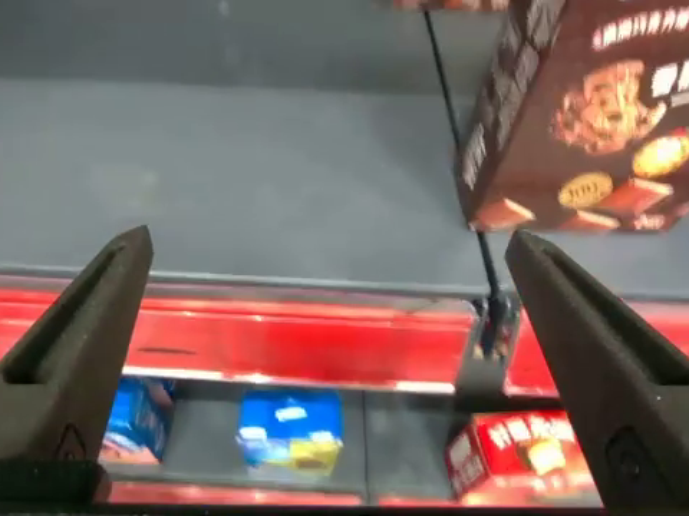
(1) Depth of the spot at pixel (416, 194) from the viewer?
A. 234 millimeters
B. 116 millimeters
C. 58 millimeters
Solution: A
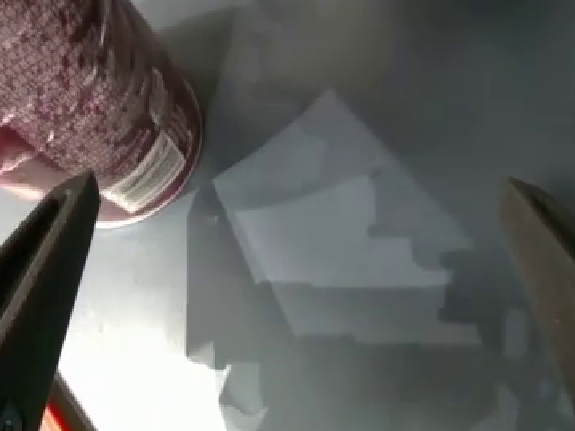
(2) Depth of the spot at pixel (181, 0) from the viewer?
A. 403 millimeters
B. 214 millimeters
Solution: B
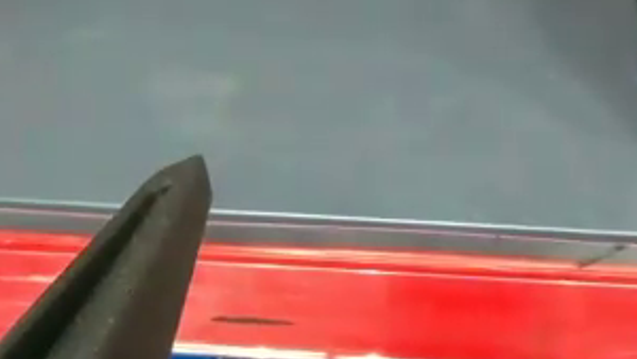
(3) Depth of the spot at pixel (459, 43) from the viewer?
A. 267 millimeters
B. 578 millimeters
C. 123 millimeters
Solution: A
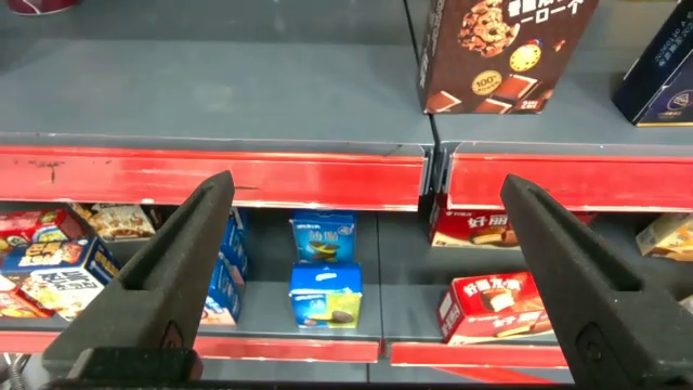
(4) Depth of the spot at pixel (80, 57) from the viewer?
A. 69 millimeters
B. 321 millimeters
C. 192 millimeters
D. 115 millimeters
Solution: B
